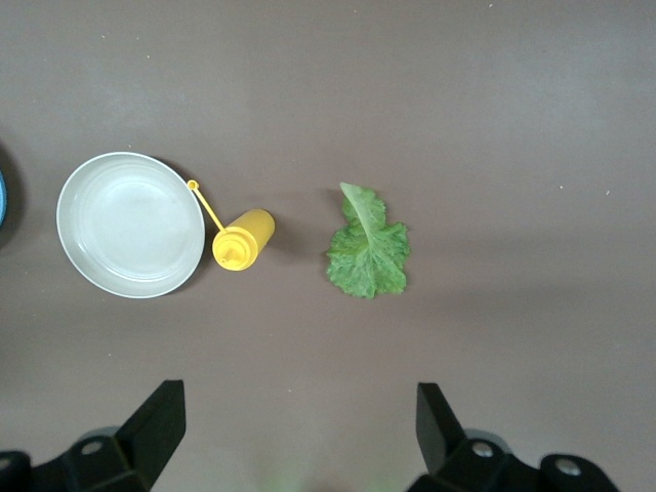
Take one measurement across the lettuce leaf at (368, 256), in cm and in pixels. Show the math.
True span: about 13.8 cm
Edges: (361, 296), (380, 199)
Apparent span = sqrt((380 - 361)^2 + (296 - 199)^2) = 99 px
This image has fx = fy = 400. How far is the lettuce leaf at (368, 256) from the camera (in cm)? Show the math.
Distance from the camera = focal length * true span / apparent span = 400 * 13.8 / 99 = 55.8 cm
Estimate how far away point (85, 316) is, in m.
0.581
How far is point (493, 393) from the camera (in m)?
0.601
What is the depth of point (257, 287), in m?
0.568
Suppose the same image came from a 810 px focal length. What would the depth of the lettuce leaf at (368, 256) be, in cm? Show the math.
Distance from the camera = focal length * true span / apparent span = 810 * 13.8 / 99 = 112.9 cm
